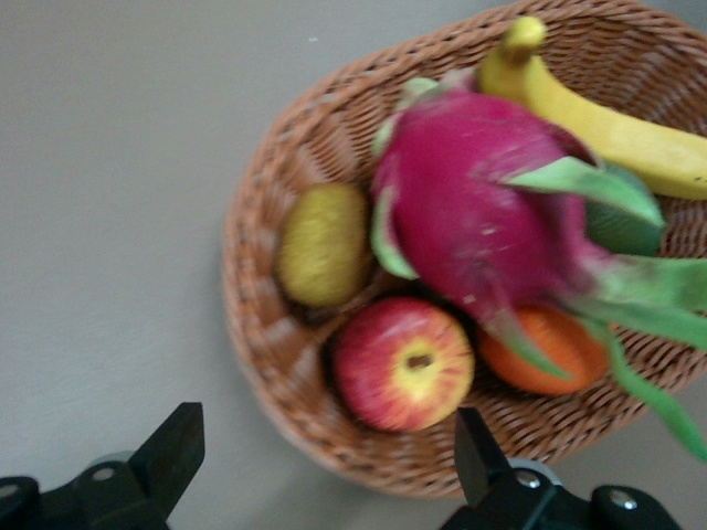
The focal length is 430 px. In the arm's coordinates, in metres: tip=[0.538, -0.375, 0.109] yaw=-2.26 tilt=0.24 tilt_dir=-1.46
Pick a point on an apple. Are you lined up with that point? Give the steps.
Apple: pixel (401, 356)
Where the gripper would land: (318, 399)
Error right in the image ≈ 0.041 m
Error up in the image ≈ 0.023 m
Image right, in the arm's axes = (cos(yaw), sin(yaw)) = (cos(-2.26), sin(-2.26)) = (-0.636, -0.772)
Image up, in the arm's axes = (-sin(yaw), cos(yaw)) = (0.772, -0.636)
Move = error right * image right + error up * image up = 0.041 * (-0.636, -0.772) + 0.023 * (0.772, -0.636) = (-0.008, -0.046) m
New position = tip + move = (0.538, -0.375) + (-0.008, -0.046) = (0.530, -0.421) m
Length of the move = sqrt((-0.008)^2 + (-0.046)^2) = 0.047 m
Lined up (within 0.02 m)? 0.047 >= 0.02, so no
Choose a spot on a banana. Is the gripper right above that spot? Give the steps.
Banana: pixel (666, 155)
Where the gripper would land: (318, 399)
Error right in the image ≈ 0.216 m
Error up in the image ≈ 0.137 m
Image right, in the arm's axes = (cos(yaw), sin(yaw)) = (cos(-2.26), sin(-2.26)) = (-0.636, -0.772)
Image up, in the arm's axes = (-sin(yaw), cos(yaw)) = (0.772, -0.636)
Move = error right * image right + error up * image up = 0.216 * (-0.636, -0.772) + 0.137 * (0.772, -0.636) = (-0.032, -0.254) m
New position = tip + move = (0.538, -0.375) + (-0.032, -0.254) = (0.506, -0.629) m
Length of the move = sqrt((-0.032)^2 + (-0.254)^2) = 0.256 m
Lined up (within 0.02 m)? 0.256 >= 0.02, so no
